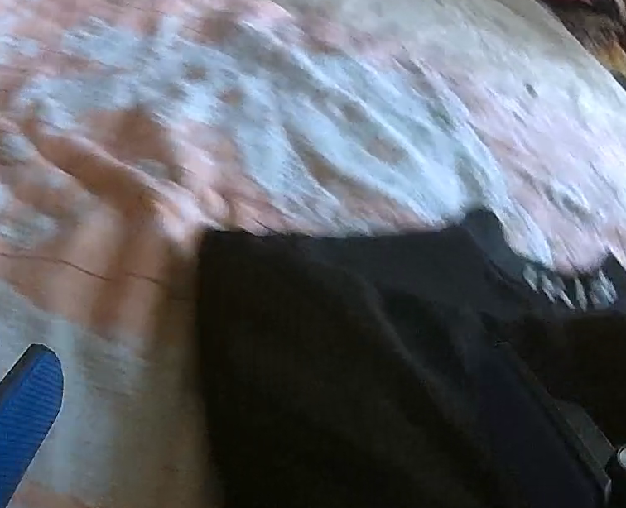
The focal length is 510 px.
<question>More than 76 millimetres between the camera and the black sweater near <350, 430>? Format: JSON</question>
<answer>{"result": true}</answer>
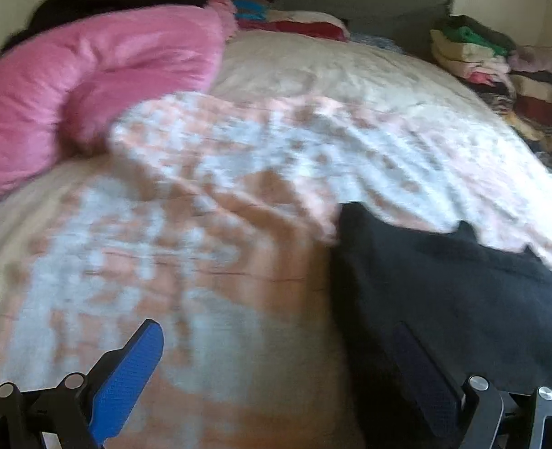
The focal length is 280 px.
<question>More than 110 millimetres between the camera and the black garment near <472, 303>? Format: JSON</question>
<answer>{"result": true}</answer>
